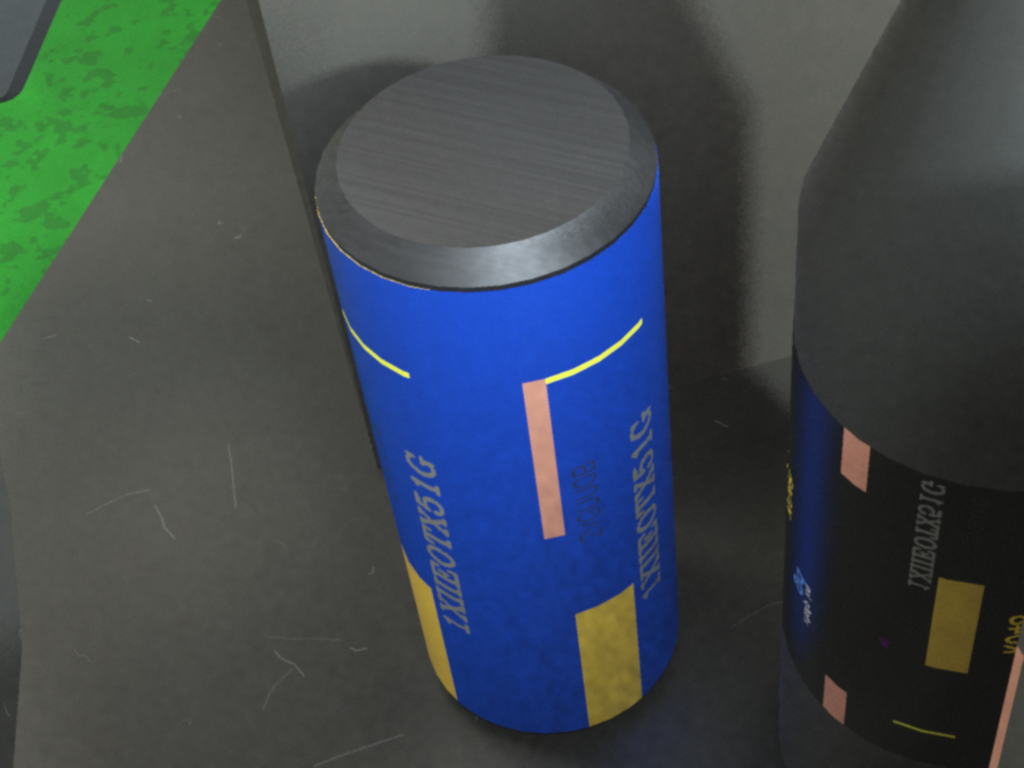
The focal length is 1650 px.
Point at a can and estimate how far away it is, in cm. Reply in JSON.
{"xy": [515, 377], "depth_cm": 25.0}
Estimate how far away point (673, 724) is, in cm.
33.3
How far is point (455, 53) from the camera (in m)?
0.31
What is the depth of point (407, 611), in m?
0.36
